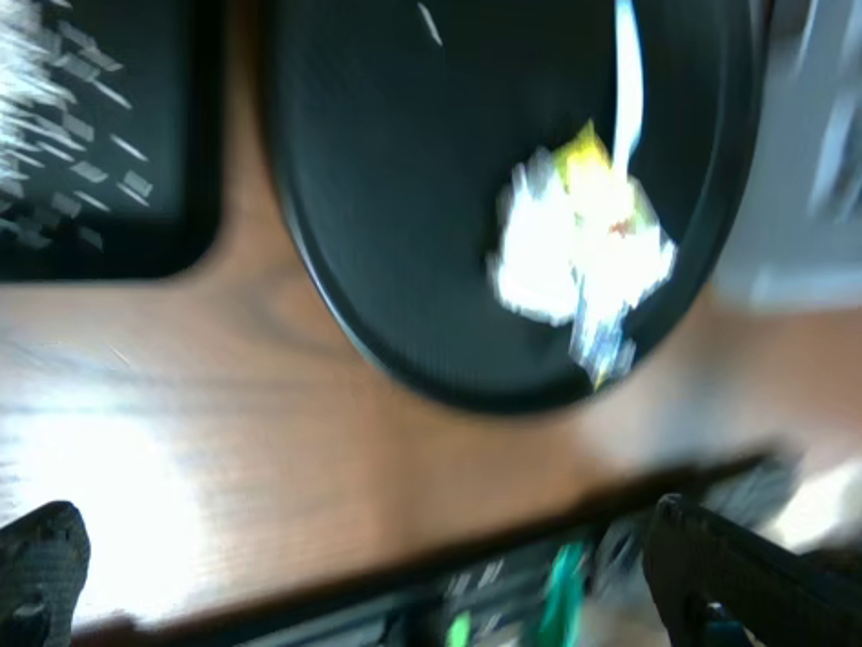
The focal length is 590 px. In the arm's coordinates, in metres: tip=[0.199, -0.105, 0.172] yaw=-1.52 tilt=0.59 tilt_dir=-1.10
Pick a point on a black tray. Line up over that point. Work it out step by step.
Black tray: pixel (157, 28)
Spot straight below the gripper: (136, 310)
Error right in the image ≈ 0.015 m
Error up in the image ≈ 0.112 m
Image right, in the arm's axes = (cos(yaw), sin(yaw)) = (cos(-1.52), sin(-1.52)) = (0.051, -0.999)
Image up, in the arm's axes = (-sin(yaw), cos(yaw)) = (0.999, 0.051)
Move = error right × image right + error up × image up = 0.015 × (0.051, -0.999) + 0.112 × (0.999, 0.051) = (0.113, -0.009) m
New position = tip + move = (0.199, -0.105) + (0.113, -0.009) = (0.312, -0.114) m
Distance to move = √(0.113² + (-0.009)²) = 0.113 m
Lined up to begin with (within 0.02 m)? 0.113 ≥ 0.02, so no
